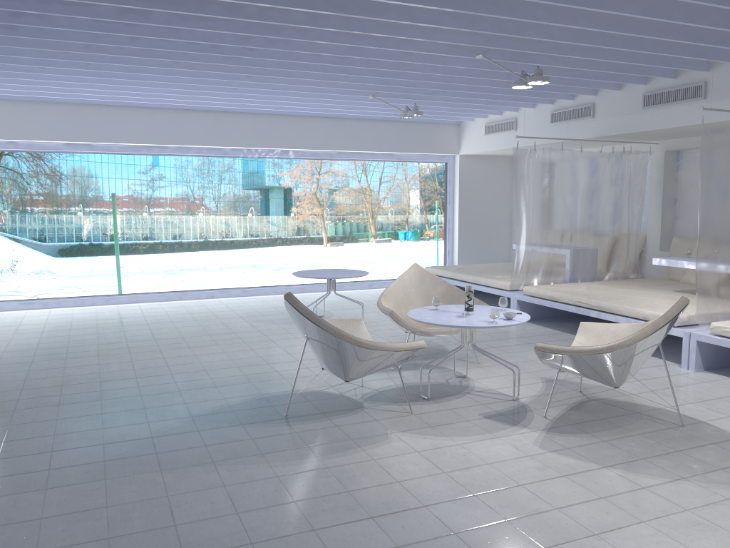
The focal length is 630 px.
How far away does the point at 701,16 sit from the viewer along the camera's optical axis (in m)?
4.19

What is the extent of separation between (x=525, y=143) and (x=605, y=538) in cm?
641

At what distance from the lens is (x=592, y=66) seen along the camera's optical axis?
5.62 metres

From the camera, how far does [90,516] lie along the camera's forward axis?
8.61 feet

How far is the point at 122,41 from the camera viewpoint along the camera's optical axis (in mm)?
4729

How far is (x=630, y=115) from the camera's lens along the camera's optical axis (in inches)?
259

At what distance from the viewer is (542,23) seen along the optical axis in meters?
4.15

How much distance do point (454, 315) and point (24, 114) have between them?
5839 mm

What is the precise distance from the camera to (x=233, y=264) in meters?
10.2

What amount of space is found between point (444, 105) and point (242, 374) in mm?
4602

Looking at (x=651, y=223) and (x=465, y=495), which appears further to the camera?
(x=651, y=223)

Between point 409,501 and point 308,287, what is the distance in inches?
252

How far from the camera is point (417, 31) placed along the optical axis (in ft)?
14.9

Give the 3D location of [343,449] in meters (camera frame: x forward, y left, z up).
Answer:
(3.33, 0.11, -0.92)

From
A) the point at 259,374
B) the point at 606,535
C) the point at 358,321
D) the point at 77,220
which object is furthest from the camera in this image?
the point at 77,220

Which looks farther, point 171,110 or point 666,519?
point 171,110

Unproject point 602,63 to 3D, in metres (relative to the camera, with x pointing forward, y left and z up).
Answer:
(5.66, -2.12, 1.89)

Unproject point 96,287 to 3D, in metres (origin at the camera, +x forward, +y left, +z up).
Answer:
(9.43, 4.00, -0.20)

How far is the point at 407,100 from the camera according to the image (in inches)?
300

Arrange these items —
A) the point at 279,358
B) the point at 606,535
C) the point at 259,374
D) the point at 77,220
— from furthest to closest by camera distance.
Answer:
the point at 77,220 > the point at 279,358 > the point at 259,374 > the point at 606,535

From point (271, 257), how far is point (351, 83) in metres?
4.46

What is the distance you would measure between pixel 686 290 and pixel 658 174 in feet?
5.91

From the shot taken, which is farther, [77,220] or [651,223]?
[77,220]
